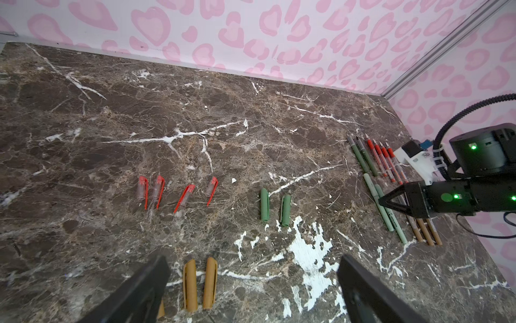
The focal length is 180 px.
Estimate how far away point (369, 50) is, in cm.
58.7
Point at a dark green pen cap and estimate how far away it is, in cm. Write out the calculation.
Position in the image: (264, 194)
Endpoints: (264, 188), (265, 221)
Size in pixels = sqrt((265 - 264)^2 + (221 - 188)^2) = 33 px
Actual size: about 5.9 cm
Distance = focal length * actual size / size in pixels = 180 * 5.9 / 33 = 32.2 cm
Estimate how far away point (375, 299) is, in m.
0.067
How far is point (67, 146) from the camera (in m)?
0.281
